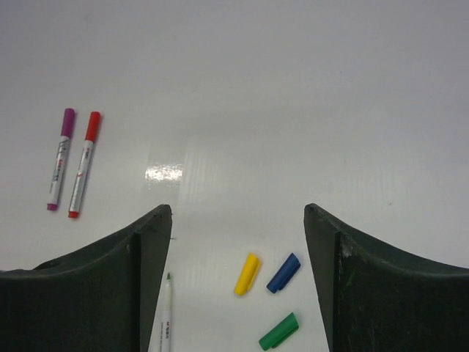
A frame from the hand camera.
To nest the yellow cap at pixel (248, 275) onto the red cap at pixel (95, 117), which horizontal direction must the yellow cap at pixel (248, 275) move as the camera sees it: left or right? left
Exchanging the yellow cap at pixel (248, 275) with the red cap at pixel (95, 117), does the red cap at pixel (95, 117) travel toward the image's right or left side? right
